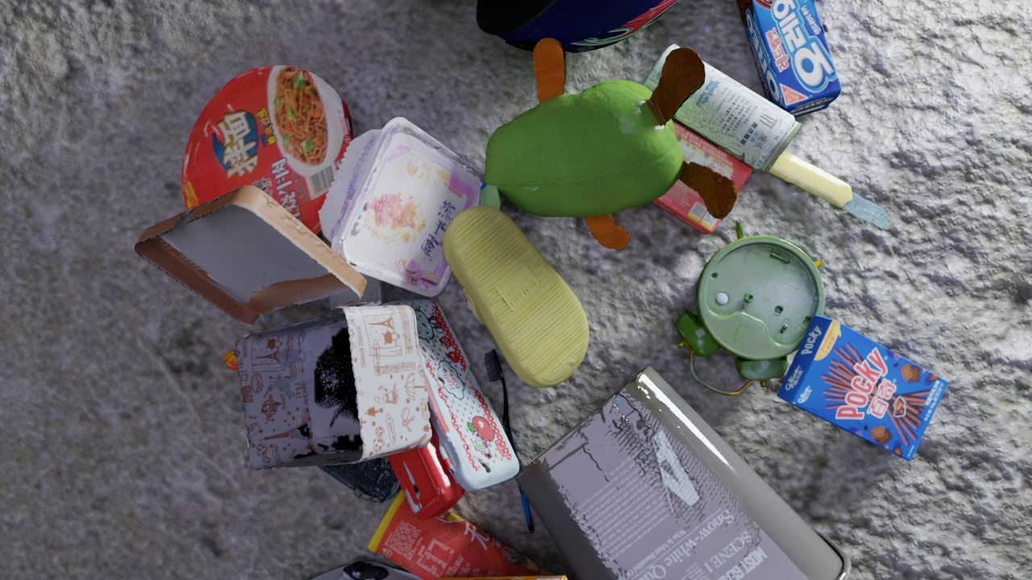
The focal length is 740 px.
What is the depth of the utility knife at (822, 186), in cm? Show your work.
Edges: (774, 160), (888, 219)
Physical size across the line of sight ≈ 12.6 cm
Size in the image = √((888 − 774)² + (219 − 160)²) = 128 px
Distance from the camera = focal length × physical size / size in the image = 740 × 12.6 / 128 = 72.8 cm
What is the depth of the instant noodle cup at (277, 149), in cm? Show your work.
Edges: (193, 127), (343, 156)
Physical size across the line of sight ≈ 15.1 cm
Size in the image = √((343 − 193)² + (156 − 127)²) = 153 px
Distance from the camera = focal length × physical size / size in the image = 740 × 15.1 / 153 = 73.0 cm
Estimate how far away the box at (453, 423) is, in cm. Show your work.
Edges: (393, 302), (480, 490)
Physical size across the line of sight ≈ 19.9 cm
Size in the image = √((480 − 393)² + (490 − 302)²) = 207 px
Distance from the camera = focal length × physical size / size in the image = 740 × 19.9 / 207 = 71.1 cm
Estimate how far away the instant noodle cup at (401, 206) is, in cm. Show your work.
Edges: (423, 131), (366, 275)
Physical size across the line of sight ≈ 14.6 cm
Size in the image = √((423 − 366)² + (275 − 131)²) = 155 px
Distance from the camera = focal length × physical size / size in the image = 740 × 14.6 / 155 = 69.7 cm
